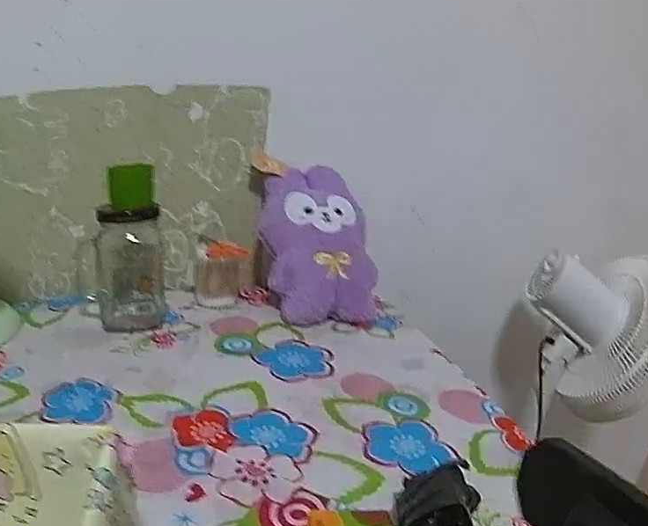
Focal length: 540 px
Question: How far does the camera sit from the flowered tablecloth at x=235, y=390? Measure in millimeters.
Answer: I'd estimate 482 millimeters.

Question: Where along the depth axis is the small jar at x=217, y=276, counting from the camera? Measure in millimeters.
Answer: I'd say 675 millimeters.

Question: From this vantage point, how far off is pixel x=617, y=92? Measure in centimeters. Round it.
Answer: Pixel x=617, y=92 sits about 90 centimeters away.

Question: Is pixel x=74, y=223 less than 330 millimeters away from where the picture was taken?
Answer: No.

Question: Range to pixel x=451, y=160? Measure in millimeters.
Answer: Somewhere near 830 millimeters.

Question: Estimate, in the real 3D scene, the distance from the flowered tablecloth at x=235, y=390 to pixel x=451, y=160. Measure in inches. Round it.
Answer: It comes to 21 inches.

